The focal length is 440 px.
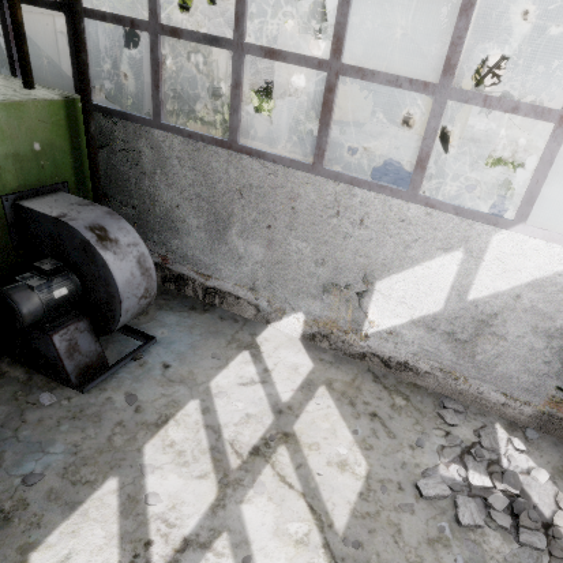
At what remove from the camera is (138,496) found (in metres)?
4.32

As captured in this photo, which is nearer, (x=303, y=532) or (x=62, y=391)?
(x=303, y=532)

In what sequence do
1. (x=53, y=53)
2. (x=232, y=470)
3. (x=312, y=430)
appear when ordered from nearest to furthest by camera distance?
(x=232, y=470) → (x=312, y=430) → (x=53, y=53)

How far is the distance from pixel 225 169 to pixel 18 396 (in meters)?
4.01

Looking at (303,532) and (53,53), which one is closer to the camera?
(303,532)

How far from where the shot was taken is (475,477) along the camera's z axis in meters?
4.84

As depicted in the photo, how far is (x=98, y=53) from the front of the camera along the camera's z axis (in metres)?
18.5

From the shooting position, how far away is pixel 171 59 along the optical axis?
2192 centimetres

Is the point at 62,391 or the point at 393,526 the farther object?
the point at 62,391

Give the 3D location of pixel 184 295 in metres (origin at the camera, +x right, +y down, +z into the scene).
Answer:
(-1.69, 0.29, 7.93)

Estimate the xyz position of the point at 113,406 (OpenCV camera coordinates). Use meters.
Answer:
(-2.05, 1.57, 5.39)

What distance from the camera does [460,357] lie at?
19.6 feet

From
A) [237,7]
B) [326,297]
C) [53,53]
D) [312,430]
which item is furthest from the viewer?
[53,53]

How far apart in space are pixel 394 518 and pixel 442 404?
2216 millimetres

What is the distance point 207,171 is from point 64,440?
13.5 feet

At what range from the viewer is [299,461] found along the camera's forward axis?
4.92 m

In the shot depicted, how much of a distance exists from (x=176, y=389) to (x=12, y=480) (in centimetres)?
200

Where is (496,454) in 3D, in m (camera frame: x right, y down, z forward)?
(2.86, 2.29, 5.32)

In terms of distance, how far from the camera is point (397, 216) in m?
5.71

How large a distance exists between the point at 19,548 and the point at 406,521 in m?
3.73

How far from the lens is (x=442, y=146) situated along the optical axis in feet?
35.4

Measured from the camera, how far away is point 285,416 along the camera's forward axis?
18.2ft

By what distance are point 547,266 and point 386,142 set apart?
21635 mm
